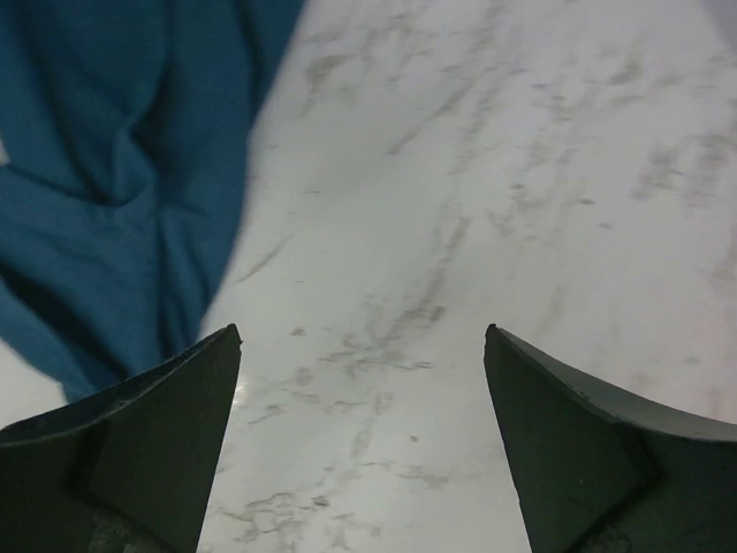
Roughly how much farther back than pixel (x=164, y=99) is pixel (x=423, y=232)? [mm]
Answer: 53
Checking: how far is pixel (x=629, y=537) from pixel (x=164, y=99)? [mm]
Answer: 301
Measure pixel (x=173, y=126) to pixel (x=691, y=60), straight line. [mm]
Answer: 391
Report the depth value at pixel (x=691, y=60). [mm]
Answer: 351
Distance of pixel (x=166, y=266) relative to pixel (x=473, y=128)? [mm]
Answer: 232
